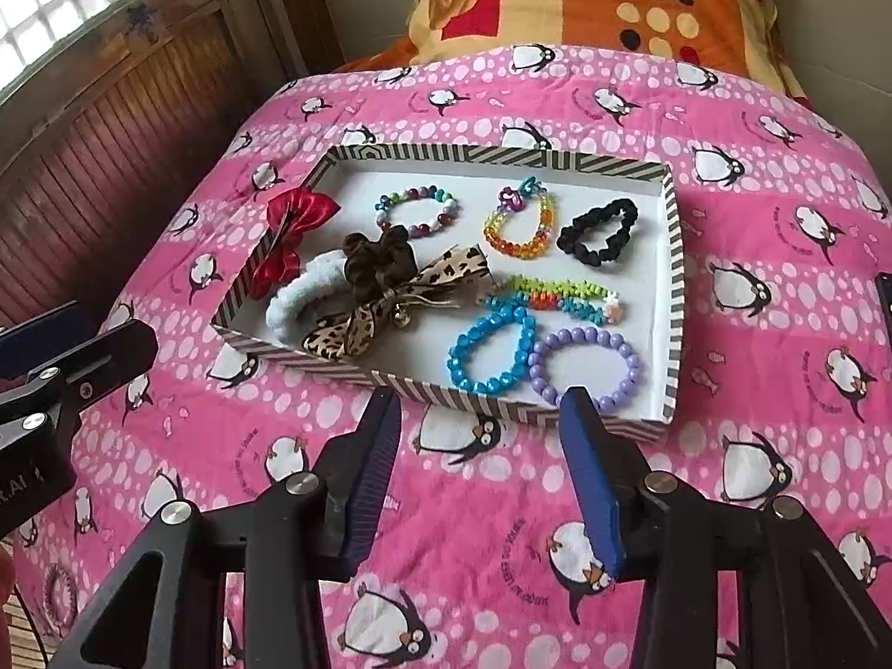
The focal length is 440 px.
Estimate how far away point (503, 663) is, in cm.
16.9
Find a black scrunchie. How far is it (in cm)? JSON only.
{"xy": [569, 243], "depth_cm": 32.5}
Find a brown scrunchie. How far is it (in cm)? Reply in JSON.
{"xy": [375, 266], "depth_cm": 31.1}
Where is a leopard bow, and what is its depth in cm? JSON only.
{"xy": [336, 336], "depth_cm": 27.8}
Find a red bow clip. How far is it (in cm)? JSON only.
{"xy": [296, 211], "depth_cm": 34.1}
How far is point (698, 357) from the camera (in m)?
0.27
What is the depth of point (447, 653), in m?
0.18
